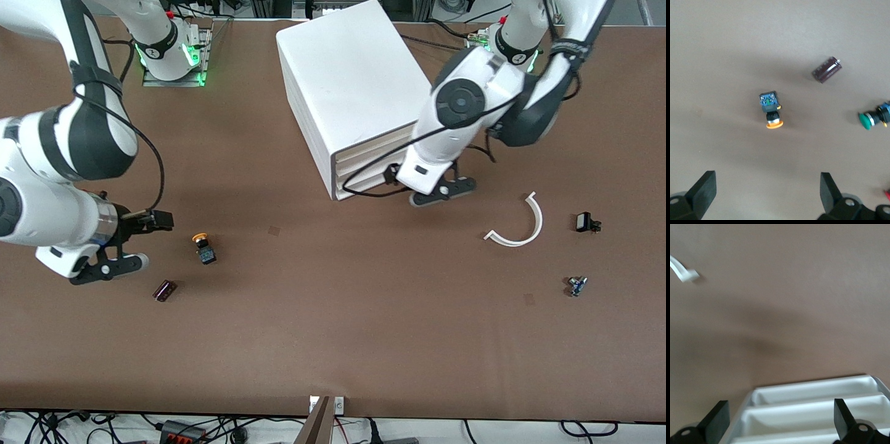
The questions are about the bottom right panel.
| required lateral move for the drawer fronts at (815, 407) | right |
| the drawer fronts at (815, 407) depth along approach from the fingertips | 147 mm |
